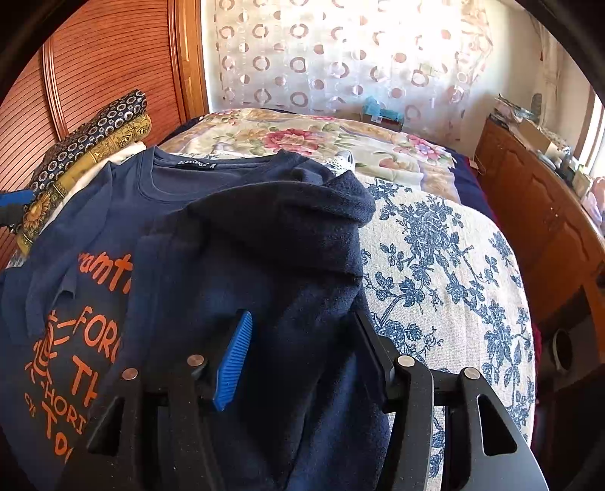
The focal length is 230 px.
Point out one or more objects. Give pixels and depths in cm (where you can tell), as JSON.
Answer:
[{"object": "wooden cabinet", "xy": [537, 212]}, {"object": "collar", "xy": [189, 166], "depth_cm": 25.4}, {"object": "flowered bedspread", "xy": [303, 136], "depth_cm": 94.3}, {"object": "blue-floral cover", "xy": [446, 264], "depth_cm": 19.3}, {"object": "circle-print curtain", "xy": [340, 57], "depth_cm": 125.6}]

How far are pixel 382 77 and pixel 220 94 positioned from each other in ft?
4.535

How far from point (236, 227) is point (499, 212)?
166.0 centimetres

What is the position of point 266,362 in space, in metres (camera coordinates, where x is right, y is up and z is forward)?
(-0.017, -0.049, 0.108)

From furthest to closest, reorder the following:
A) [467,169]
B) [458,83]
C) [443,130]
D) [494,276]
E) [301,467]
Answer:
[443,130]
[458,83]
[467,169]
[494,276]
[301,467]

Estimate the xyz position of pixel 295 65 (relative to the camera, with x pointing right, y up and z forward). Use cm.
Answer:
(-4.8, 147.4, 138.0)

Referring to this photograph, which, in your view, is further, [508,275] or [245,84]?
[245,84]

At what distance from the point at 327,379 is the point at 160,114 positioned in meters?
1.246

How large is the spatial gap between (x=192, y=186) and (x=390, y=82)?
1784mm

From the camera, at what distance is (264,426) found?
0.093 m

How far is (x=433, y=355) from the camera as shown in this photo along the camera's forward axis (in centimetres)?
14.2

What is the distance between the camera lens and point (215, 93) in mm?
1697

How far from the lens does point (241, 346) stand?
93 millimetres

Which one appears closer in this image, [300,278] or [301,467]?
[301,467]

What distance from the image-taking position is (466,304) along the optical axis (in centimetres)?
16.7

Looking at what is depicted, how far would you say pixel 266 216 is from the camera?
136 millimetres

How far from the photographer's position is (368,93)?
1421 mm

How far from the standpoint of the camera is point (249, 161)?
26.6 cm
